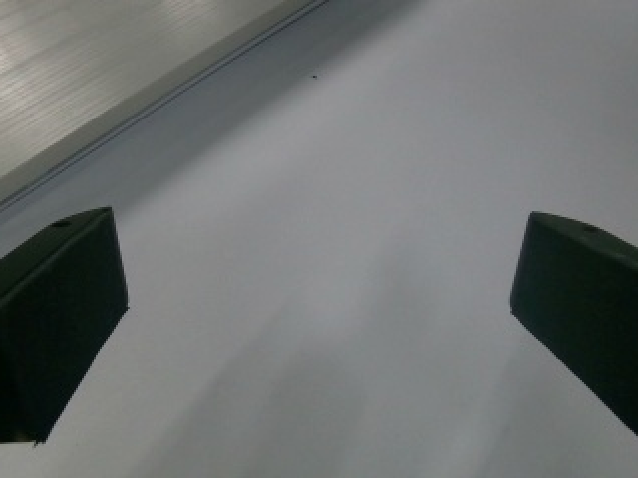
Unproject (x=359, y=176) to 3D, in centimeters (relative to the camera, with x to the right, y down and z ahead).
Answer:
(1.7, -2.6, 18.4)

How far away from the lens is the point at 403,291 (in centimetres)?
15.4

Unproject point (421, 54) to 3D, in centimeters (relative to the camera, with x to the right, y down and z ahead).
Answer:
(5.4, -9.9, 23.5)

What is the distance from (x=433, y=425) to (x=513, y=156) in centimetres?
12.1

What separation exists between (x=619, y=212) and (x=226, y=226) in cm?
15.3

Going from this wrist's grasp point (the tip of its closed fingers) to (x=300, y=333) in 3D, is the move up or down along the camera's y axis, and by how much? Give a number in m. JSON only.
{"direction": "down", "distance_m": 0.029}

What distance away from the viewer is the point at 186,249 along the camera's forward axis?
162 millimetres

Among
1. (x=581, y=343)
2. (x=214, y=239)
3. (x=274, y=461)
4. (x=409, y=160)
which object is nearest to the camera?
(x=581, y=343)

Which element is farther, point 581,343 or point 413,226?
point 413,226

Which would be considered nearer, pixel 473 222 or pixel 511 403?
pixel 511 403

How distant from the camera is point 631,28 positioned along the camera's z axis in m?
0.249

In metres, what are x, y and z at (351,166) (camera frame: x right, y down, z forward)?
(0.014, -0.031, 0.188)

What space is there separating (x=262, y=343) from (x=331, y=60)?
0.159m

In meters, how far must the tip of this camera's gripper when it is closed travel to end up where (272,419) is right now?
0.057

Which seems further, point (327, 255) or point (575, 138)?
point (575, 138)

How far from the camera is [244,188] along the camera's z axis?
0.590ft

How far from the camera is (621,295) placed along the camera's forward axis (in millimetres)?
74

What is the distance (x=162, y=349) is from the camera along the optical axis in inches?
5.50

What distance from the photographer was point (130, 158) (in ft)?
0.619

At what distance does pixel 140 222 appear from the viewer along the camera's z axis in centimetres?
16.9

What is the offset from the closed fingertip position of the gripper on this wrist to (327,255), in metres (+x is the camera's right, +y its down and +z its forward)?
(0.001, 0.004, 0.050)

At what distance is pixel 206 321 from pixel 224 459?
4.4cm

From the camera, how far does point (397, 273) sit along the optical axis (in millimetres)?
158

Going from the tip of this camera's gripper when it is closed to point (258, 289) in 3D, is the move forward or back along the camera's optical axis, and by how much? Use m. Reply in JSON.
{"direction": "forward", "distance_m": 0.041}

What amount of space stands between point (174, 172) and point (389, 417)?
130 mm

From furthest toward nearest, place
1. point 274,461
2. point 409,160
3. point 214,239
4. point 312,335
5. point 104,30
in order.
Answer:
point 104,30, point 409,160, point 214,239, point 312,335, point 274,461

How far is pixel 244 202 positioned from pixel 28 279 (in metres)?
0.113
